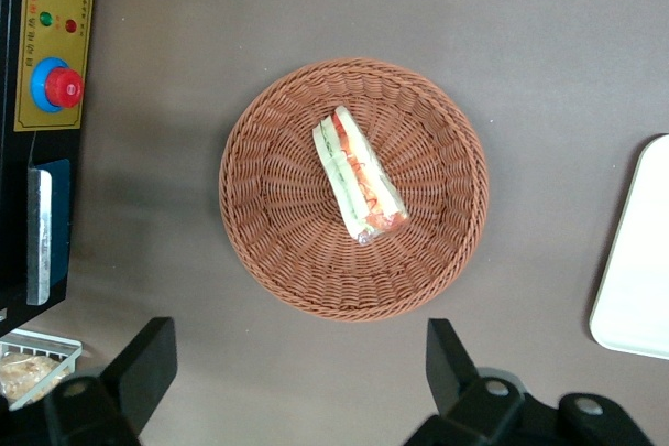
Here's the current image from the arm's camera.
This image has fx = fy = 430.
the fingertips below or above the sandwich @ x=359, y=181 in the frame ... below
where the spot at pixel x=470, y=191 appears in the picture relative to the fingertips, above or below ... above
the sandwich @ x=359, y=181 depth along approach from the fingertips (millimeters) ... 258
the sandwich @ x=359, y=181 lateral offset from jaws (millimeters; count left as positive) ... -36
